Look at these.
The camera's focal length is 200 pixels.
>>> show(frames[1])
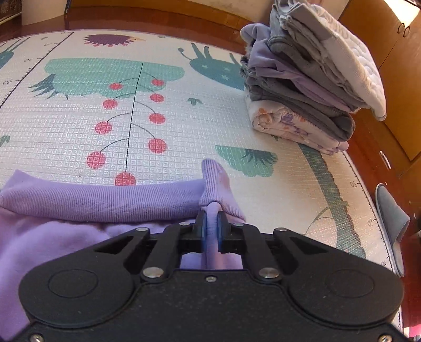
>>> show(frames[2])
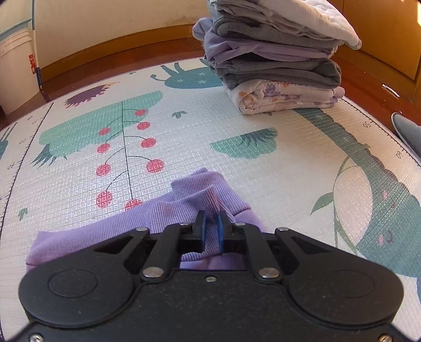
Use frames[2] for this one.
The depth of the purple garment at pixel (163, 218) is 163 mm.
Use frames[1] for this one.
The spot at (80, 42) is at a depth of 347 mm.
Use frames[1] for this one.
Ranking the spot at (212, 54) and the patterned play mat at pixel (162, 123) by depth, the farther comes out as the spot at (212, 54).
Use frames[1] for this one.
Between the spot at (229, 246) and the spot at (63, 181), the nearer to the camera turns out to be the spot at (229, 246).
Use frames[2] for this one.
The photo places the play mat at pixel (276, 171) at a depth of 236 mm.
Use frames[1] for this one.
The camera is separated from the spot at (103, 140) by 214 mm.
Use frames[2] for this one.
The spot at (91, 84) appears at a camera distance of 521 mm.
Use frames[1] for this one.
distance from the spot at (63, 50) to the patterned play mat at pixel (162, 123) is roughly 370 mm
